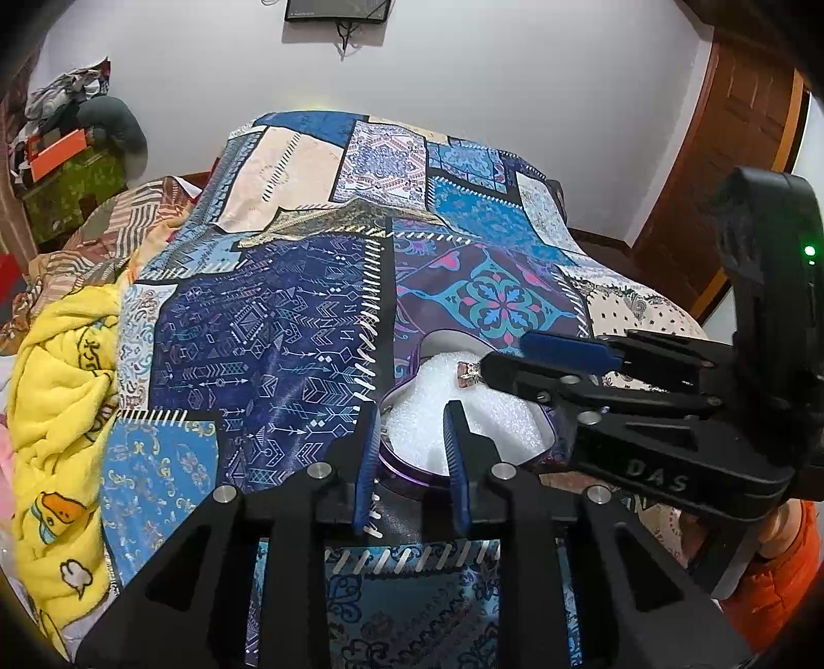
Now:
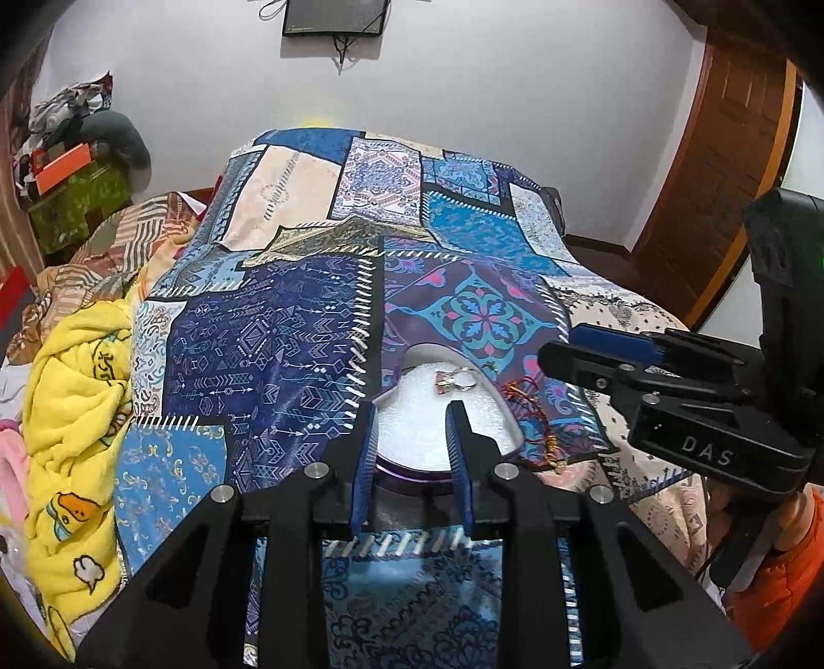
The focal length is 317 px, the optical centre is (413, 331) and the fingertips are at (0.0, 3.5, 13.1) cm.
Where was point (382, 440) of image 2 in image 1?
[399, 440]
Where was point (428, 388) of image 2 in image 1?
[447, 381]
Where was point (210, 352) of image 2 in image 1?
[201, 339]
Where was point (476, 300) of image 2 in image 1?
[493, 285]
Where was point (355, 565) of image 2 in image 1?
[368, 583]
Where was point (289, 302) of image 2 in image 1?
[289, 283]
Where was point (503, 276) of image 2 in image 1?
[519, 262]
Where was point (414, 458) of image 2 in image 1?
[433, 460]
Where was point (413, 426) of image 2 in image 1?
[431, 423]
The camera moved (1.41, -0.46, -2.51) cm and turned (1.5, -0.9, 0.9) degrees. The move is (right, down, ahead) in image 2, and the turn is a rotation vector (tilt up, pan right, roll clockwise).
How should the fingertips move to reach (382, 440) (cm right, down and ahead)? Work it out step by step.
Match in image 1: (399, 440)
Lens distortion: small
Without the rotation = (399, 440) rotated by (-1.5, 0.9, -0.9) degrees = (406, 449)
Parallax in x = 406 - 382 = 24 px
Pixels from centre = 406 - 413 = -7 px
Depth = (focal length * move right - pixels from centre * move ahead) / parallax = (317 * 1.41 - (-7) * (-2.51)) / 24 = (446.97 - 17.57) / 24 = 429.4 / 24 = 17.9 cm
Right of the camera: about -1.8 cm
Down from the camera: about 6.4 cm
From the fingertips = (right, down, depth) - fingertips = (-1.8, 6.4, 17.9) - (0.0, 3.5, 13.1) = (-1.8, 2.9, 4.8) cm
Is that point where the fingertips would close? no
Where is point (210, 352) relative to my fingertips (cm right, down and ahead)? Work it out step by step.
Match in image 1: (201, 339)
Lens distortion: too large to triangulate
Depth: about 22.8 cm
Right of the camera: about -17.1 cm
Down from the camera: about 1.8 cm
From the fingertips = (right, down, depth) - fingertips = (-17.1, 1.8, 22.8) - (0.0, 3.5, 13.1) = (-17.1, -1.7, 9.7) cm
Is that point where the fingertips would close? no
